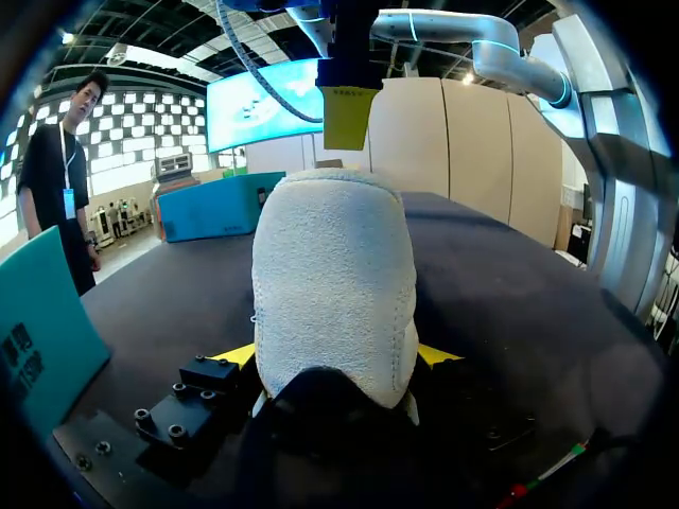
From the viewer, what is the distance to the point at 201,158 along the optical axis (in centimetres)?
494.1

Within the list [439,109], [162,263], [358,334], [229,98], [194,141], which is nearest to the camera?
[358,334]

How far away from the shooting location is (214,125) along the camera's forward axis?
133.9 centimetres

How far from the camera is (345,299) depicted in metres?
0.087

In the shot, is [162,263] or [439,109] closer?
[162,263]

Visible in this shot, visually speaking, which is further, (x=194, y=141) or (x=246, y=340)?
(x=194, y=141)

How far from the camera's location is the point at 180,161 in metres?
2.408

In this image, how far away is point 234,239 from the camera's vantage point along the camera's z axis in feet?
1.557

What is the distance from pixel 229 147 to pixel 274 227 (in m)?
1.771

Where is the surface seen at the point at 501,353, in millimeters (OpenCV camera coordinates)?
(125, 72, 127)

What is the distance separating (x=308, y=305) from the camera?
0.088 m

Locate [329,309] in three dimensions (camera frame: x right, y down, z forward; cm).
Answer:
(-0.3, 1.9, 8.7)

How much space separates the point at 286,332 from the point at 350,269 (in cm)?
3.7

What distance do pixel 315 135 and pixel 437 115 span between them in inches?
52.55

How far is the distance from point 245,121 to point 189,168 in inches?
76.07

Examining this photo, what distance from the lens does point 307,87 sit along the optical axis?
125.2 cm

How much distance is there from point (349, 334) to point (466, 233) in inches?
16.20

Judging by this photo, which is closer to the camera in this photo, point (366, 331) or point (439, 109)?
point (366, 331)

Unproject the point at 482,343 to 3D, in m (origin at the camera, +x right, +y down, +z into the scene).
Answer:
(0.114, 0.066, 0.142)

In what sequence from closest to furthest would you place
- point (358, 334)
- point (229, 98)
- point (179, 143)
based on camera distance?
point (358, 334) < point (229, 98) < point (179, 143)

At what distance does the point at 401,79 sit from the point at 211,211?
2.294 metres

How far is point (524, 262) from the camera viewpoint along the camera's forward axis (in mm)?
258

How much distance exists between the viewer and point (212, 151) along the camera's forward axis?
1421mm
